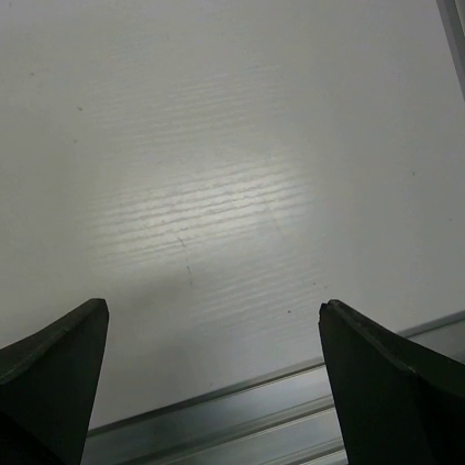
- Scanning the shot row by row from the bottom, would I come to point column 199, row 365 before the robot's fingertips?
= yes
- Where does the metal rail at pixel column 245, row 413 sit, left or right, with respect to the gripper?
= right
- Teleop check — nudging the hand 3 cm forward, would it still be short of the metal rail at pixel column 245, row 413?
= no
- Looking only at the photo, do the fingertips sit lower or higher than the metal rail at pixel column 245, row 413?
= higher
